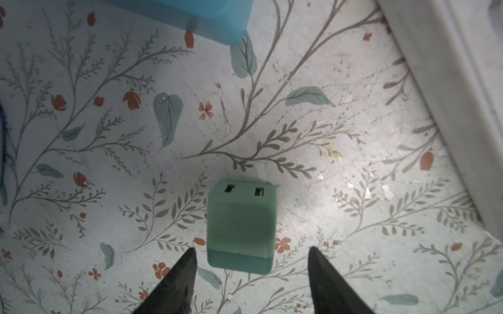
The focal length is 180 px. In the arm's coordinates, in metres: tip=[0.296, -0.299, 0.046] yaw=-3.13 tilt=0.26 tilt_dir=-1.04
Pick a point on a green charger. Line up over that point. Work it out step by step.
Green charger: pixel (241, 203)
Where the gripper would land: (251, 250)
Gap right in the picture ≈ -0.006 m
Gap up in the picture ≈ 0.025 m
Picture right, in the arm's axes = (cos(yaw), sin(yaw)) = (cos(-3.13), sin(-3.13)) = (-1.000, -0.012)
Picture up, in the arm's axes = (-sin(yaw), cos(yaw)) = (0.012, -1.000)
Move = gap right × picture right + gap up × picture up = -0.006 × (-1.000, -0.012) + 0.025 × (0.012, -1.000) = (0.006, -0.025) m
Goal = tip + move = (0.296, -0.299) + (0.006, -0.025) = (0.302, -0.324) m
Length of the move = √(0.006² + (-0.025)²) = 0.026 m
Lined up to begin with (within 0.02 m)? 0.026 ≥ 0.02, so no
